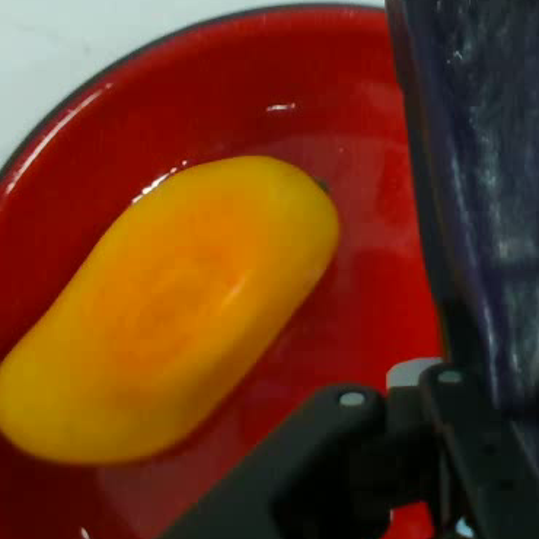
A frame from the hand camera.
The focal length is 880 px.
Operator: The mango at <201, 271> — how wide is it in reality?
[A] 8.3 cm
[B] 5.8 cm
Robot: B
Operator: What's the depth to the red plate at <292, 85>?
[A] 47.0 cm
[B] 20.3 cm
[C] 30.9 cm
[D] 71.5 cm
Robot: C
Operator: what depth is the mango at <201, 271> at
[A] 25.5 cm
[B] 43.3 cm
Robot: A
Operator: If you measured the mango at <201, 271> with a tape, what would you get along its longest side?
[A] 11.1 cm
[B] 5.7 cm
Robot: A
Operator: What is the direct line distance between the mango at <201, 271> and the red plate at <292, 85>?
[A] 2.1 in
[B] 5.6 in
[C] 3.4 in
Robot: C
